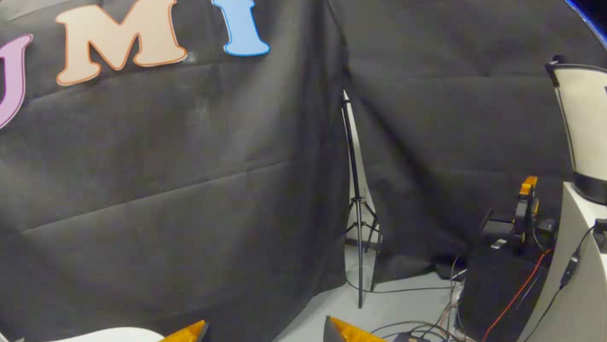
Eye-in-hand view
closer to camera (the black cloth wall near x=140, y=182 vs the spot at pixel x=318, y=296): the black cloth wall near x=140, y=182
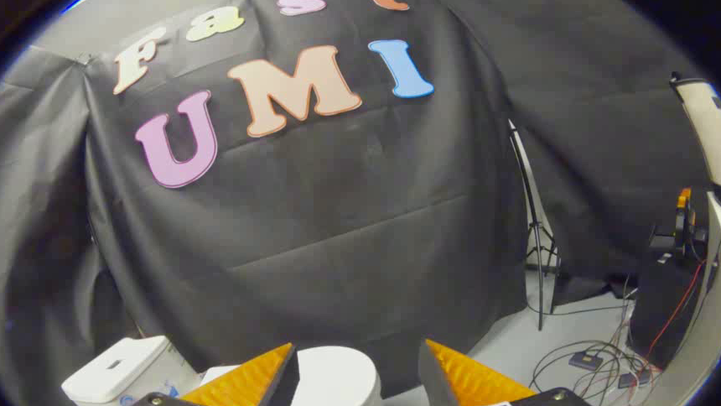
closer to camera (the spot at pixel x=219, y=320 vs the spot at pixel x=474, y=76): the spot at pixel x=219, y=320
